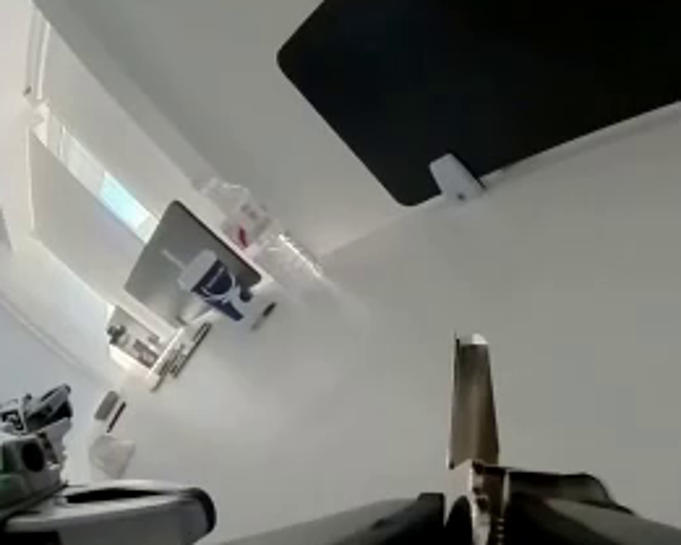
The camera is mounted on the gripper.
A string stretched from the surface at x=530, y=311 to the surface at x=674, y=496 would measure 158 mm.
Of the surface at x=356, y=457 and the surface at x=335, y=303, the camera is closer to the surface at x=356, y=457.
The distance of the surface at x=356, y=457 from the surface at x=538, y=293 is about 187 mm.
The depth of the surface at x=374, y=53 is 378 mm.
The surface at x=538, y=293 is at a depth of 258 mm.
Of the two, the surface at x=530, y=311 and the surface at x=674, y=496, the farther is the surface at x=530, y=311.
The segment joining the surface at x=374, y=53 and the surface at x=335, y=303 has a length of 301 mm.
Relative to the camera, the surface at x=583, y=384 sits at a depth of 182 mm.
